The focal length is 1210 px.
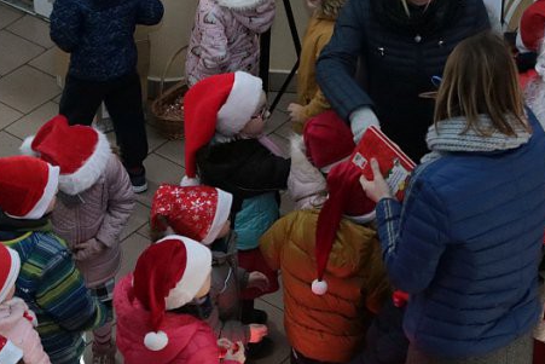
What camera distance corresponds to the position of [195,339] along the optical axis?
328 centimetres

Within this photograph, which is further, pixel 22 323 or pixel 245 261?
pixel 245 261

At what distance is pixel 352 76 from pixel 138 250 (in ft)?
4.29

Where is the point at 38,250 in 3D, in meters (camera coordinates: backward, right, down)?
(-3.58, -0.70, 0.20)

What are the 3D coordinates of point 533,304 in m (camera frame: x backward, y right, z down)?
(-3.39, 0.72, 0.34)

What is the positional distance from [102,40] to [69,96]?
332mm

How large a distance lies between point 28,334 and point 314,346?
0.89 meters

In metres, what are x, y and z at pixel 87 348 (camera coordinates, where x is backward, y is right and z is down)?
(-4.30, -0.66, 0.59)

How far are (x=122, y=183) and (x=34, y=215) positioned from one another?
1.82ft

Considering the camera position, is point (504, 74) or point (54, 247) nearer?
point (504, 74)

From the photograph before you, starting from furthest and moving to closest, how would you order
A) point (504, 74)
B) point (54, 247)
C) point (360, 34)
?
point (360, 34) → point (54, 247) → point (504, 74)

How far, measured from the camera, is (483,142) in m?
3.03

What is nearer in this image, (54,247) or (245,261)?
(54,247)

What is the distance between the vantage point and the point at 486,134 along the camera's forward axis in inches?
119

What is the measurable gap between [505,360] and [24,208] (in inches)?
56.7

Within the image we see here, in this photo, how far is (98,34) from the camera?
4.90 m

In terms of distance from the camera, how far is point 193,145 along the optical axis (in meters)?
4.01

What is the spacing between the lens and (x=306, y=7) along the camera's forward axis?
5.88m

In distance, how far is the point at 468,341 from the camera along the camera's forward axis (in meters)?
3.26

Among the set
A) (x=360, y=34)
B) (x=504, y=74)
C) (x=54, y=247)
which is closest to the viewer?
(x=504, y=74)

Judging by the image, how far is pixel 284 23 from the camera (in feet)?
19.3

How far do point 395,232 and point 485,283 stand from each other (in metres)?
0.27

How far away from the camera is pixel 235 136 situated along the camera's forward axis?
408 centimetres
